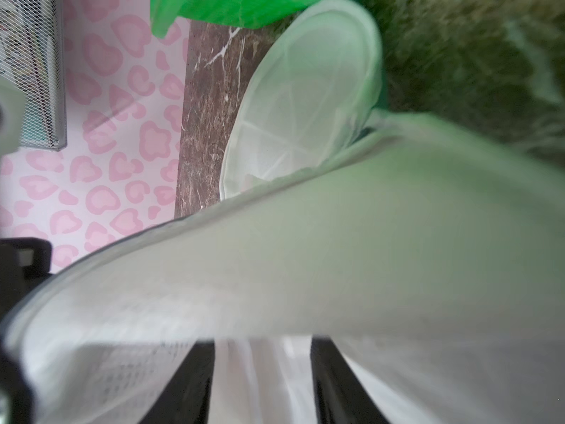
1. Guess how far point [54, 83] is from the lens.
Roughly 36.1 cm from the viewpoint.
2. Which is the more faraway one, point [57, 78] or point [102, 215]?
point [102, 215]
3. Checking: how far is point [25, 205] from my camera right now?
Its depth is about 46.8 cm.
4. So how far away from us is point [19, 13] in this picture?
Estimated at 32.8 cm.
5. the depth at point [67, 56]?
That's 43.7 cm.
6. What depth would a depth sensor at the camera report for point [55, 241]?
Looks like 51.6 cm.
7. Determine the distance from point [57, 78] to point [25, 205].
About 29.0 cm.
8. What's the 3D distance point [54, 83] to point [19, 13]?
Around 9.5 cm.
